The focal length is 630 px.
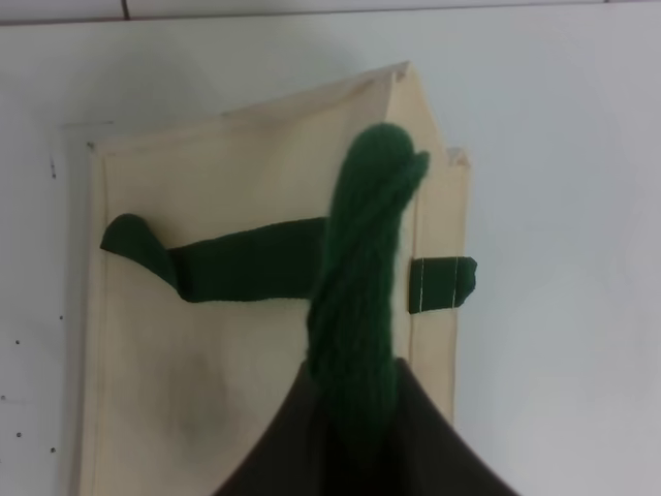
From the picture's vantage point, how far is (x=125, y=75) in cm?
48.2

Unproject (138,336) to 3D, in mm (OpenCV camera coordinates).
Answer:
(-135, 65, 449)

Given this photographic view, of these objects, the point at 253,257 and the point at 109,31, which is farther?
the point at 109,31

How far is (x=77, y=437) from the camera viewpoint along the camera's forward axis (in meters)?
0.434

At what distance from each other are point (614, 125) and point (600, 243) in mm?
104

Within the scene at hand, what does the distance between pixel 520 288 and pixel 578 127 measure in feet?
0.488

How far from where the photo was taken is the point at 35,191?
1.502 ft

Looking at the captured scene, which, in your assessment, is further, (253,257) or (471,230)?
(471,230)

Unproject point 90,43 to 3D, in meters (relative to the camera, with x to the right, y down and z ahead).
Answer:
(-0.182, -0.153, 0.483)

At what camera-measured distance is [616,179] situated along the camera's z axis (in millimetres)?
528

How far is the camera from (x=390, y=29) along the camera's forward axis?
0.521 metres

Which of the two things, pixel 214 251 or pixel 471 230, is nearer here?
pixel 214 251

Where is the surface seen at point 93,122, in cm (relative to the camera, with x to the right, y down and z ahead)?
(-17.6, -9.1, 47.3)

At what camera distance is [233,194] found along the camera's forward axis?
446mm

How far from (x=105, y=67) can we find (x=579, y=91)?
386 millimetres

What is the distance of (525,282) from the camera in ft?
1.641

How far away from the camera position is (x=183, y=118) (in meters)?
0.483

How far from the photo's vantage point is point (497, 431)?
0.477 meters

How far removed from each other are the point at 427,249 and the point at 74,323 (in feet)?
0.847

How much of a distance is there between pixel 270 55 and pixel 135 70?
0.104 m

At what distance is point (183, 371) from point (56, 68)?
246 millimetres
